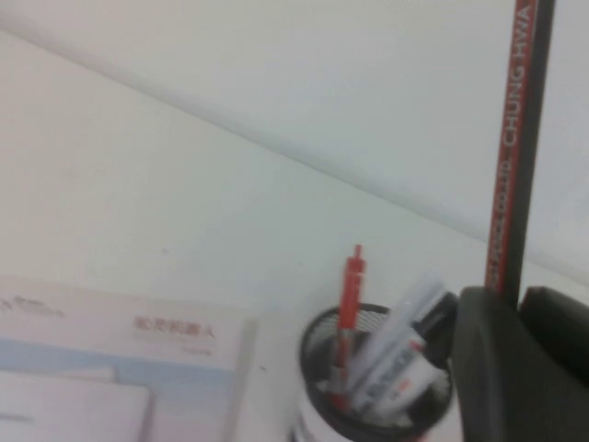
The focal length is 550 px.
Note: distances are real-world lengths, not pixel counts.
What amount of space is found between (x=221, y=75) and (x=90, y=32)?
0.627 feet

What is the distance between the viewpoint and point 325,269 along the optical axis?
1.779ft

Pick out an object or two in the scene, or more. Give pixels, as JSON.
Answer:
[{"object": "pen", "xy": [513, 157]}]

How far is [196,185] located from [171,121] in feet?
0.444

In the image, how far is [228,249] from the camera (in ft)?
1.790

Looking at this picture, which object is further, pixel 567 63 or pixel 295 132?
pixel 295 132

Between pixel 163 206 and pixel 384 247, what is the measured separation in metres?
0.234

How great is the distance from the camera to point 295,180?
2.126 ft

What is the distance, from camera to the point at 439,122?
21.47 inches

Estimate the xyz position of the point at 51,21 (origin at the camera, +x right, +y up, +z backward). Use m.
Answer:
(-0.303, 0.264, -0.719)

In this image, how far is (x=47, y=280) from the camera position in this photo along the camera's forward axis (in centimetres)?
48.5

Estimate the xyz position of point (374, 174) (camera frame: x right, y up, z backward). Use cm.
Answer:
(9.7, 5.9, -61.9)

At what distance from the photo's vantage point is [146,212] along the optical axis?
57.0cm

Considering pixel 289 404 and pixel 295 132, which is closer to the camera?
pixel 289 404

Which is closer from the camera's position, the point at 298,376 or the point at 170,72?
the point at 298,376

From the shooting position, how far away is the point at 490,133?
0.529 metres

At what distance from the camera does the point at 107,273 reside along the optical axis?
50.1 centimetres

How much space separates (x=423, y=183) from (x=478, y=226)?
0.073m
